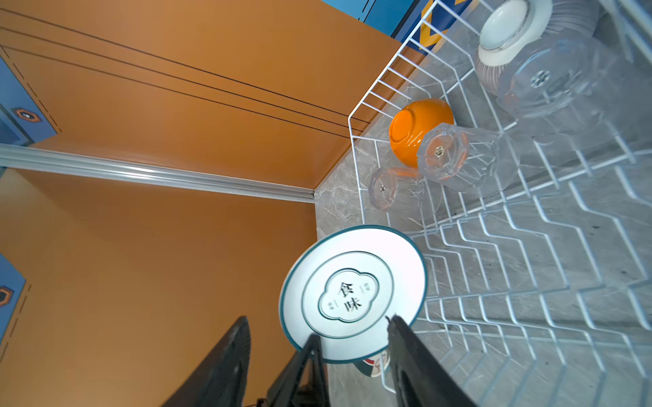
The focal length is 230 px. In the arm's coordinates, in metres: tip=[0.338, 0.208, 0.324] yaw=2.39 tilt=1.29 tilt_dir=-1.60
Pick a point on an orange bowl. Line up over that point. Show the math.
Orange bowl: at (419, 126)
Where the gripper would land: (620, 300)
Error right in the image ≈ -0.119 m
Error up in the image ≈ 0.236 m
Image right, in the arm's axes = (cos(yaw), sin(yaw)) = (cos(2.39), sin(2.39)) = (-0.731, 0.683)
Image up, in the arm's axes = (-sin(yaw), cos(yaw)) = (-0.683, -0.731)
Move = error right × image right + error up × image up = -0.119 × (-0.731, 0.683) + 0.236 × (-0.683, -0.731) = (-0.074, -0.254) m
Goal = tip + move = (0.338, 0.208) + (-0.074, -0.254) = (0.264, -0.046) m
Length of the move = √((-0.074)² + (-0.254)²) = 0.265 m
Lined up already (within 0.02 m)? 0.265 ≥ 0.02, so no
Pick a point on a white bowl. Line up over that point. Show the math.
White bowl: at (508, 31)
Where the gripper would land: (620, 300)
Error right in the image ≈ 0.017 m (measured in the arm's xy plane; from this camera angle, the point appears left of the landing spot)
Error up in the image ≈ 0.261 m
Image right, in the arm's axes = (cos(yaw), sin(yaw)) = (cos(2.39), sin(2.39)) = (-0.731, 0.683)
Image up, in the arm's axes = (-sin(yaw), cos(yaw)) = (-0.683, -0.731)
Move = error right × image right + error up × image up = 0.017 × (-0.731, 0.683) + 0.261 × (-0.683, -0.731) = (-0.191, -0.179) m
Goal = tip + move = (0.338, 0.208) + (-0.191, -0.179) = (0.147, 0.029) m
Length of the move = √((-0.191)² + (-0.179)²) = 0.262 m
Lined up already (within 0.02 m)? 0.262 ≥ 0.02, so no
